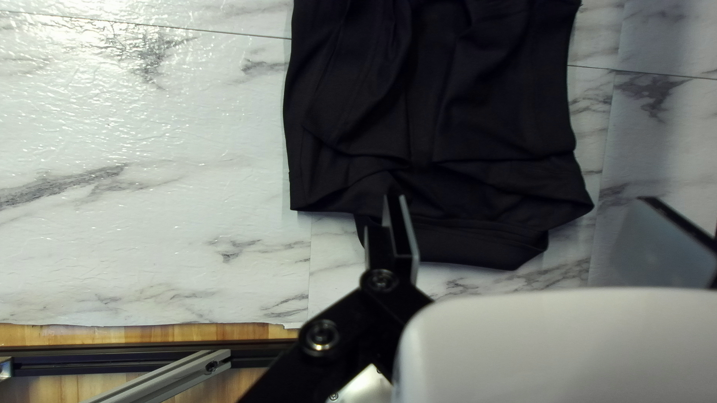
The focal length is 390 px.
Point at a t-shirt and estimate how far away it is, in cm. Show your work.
Position in the image: (477, 127)
Opposite edges: (285, 134), (573, 134)
Size in pixels = 573 - 285 = 288 px
Real size: about 27.7 cm
Distance from the camera = focal length * real size / size in pixels = 390 * 27.7 / 288 = 37.5 cm
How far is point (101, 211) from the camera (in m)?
0.35
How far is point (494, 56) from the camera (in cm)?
36.2
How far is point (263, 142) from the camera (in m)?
0.37
